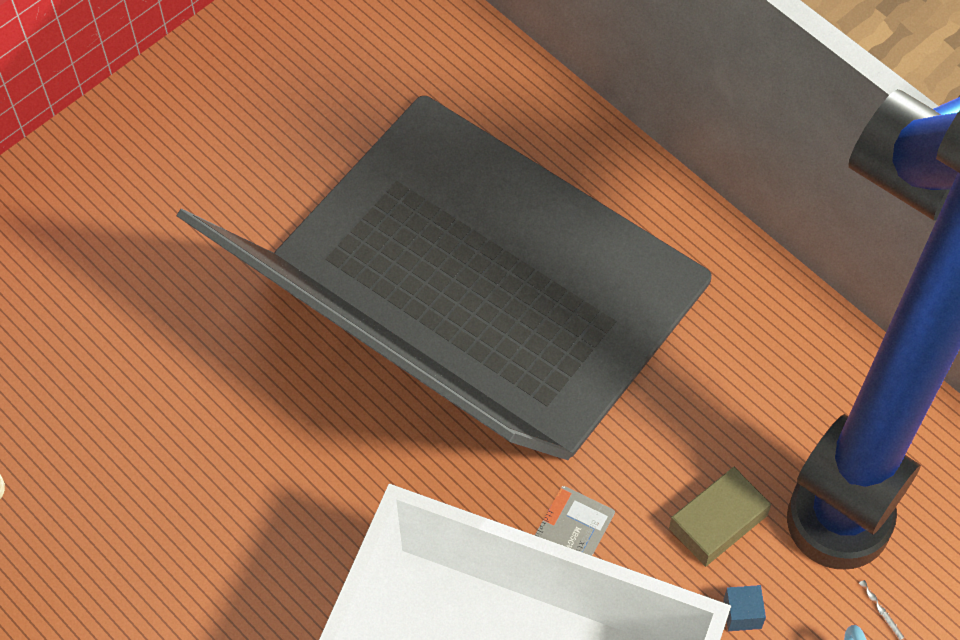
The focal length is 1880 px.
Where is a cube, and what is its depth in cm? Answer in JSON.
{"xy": [745, 608], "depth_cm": 162.1}
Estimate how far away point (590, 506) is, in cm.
169.8
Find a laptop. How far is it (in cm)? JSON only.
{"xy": [484, 278], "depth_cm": 179.9}
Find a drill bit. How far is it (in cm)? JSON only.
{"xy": [883, 612], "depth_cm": 164.5}
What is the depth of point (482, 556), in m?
1.613
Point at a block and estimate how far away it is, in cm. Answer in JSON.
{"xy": [719, 516], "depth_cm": 166.2}
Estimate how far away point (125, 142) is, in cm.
189.1
